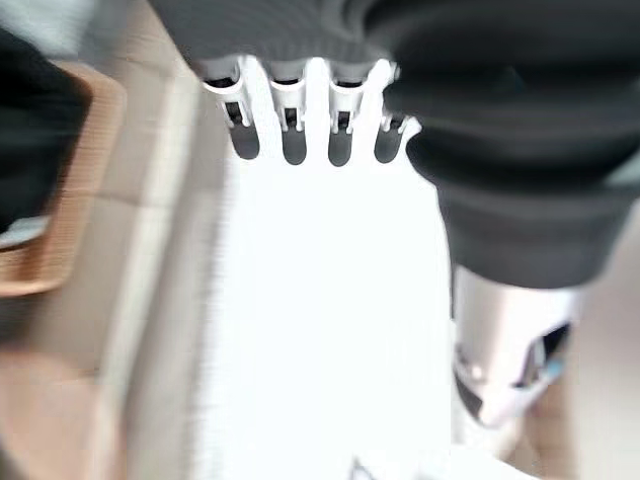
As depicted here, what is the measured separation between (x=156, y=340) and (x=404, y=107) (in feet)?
1.23

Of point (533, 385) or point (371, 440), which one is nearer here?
point (533, 385)

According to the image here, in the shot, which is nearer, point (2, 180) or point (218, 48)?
point (218, 48)

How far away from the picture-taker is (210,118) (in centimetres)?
43.0

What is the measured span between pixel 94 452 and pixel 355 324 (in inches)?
13.29

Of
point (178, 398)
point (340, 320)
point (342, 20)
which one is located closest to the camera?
point (342, 20)

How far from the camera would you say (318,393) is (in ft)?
1.23

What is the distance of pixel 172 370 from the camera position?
1.097ft

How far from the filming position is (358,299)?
46.8 centimetres

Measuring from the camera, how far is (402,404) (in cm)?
50.0

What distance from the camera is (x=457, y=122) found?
2.29 inches

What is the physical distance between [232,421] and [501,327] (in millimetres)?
313

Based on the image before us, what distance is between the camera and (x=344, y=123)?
6.87 inches

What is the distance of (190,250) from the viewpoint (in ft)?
1.23

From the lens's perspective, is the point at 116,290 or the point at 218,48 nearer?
the point at 218,48

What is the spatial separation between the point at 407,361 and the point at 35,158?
59.2 centimetres

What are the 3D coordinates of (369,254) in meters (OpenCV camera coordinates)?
(0.081, 0.024, 0.514)

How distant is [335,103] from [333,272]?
295 millimetres

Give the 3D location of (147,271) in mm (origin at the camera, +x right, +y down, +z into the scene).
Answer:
(-211, 39, 392)

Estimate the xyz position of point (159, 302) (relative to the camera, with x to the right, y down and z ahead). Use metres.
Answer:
(-0.185, 0.072, 0.368)

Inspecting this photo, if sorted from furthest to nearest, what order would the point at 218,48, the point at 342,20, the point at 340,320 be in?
the point at 340,320, the point at 218,48, the point at 342,20

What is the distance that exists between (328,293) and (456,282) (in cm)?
34.1

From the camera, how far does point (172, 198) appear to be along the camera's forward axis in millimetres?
415
